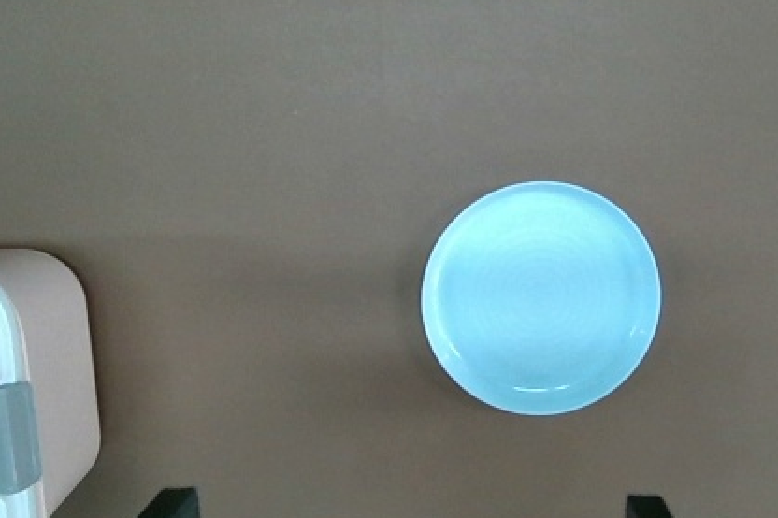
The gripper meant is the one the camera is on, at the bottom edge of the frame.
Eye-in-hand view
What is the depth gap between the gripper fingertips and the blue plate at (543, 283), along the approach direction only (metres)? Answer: 0.407m
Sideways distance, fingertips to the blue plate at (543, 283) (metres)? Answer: right by 0.075m
